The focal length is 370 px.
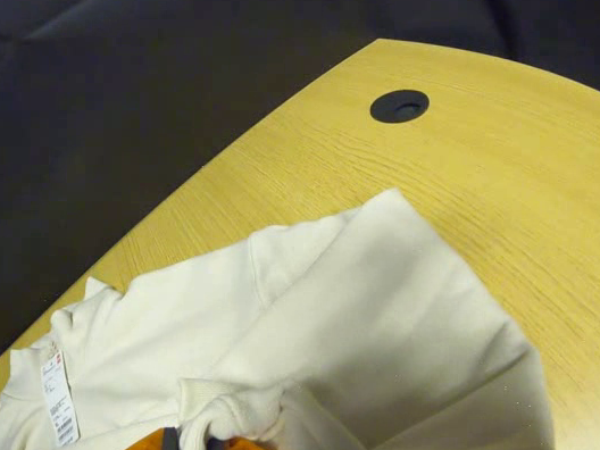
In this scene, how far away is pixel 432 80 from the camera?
31.9cm

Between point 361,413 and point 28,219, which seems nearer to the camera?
point 361,413

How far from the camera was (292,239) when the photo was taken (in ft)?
0.771

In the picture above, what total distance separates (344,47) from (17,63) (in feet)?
1.170

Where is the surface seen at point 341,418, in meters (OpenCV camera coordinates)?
(0.025, 0.094, 0.142)

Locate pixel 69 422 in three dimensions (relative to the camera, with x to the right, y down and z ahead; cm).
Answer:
(-17.0, 17.6, 20.5)

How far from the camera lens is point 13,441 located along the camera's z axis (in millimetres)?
201

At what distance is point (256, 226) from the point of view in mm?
288

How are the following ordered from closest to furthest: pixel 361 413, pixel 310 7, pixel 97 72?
pixel 361 413
pixel 97 72
pixel 310 7

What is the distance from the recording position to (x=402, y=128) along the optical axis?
0.290 meters

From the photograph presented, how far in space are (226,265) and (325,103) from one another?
0.224 meters

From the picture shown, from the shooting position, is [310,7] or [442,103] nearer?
[442,103]

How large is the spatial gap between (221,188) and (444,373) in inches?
10.66

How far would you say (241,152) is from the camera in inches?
14.61

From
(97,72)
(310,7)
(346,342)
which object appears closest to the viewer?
(346,342)

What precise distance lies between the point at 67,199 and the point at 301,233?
0.226 metres

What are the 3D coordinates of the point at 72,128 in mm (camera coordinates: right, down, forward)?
(-186, -103, 263)

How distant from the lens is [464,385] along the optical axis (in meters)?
0.135

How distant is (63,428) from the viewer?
0.203 m

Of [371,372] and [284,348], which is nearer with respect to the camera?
[371,372]

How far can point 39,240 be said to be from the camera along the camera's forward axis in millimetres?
291

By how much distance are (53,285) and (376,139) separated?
0.368 m

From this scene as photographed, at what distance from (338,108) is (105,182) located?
0.796 ft
